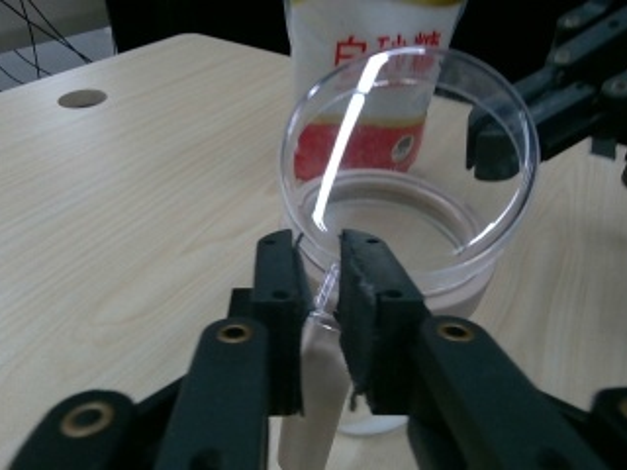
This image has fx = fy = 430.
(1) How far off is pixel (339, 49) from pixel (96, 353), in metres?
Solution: 0.21 metres
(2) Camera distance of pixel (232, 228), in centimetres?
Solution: 29 centimetres
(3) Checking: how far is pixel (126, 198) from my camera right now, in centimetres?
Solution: 31 centimetres
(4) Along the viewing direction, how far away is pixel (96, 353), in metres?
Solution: 0.21 metres
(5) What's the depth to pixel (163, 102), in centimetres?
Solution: 44 centimetres
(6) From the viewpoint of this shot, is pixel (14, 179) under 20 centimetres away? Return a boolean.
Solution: False
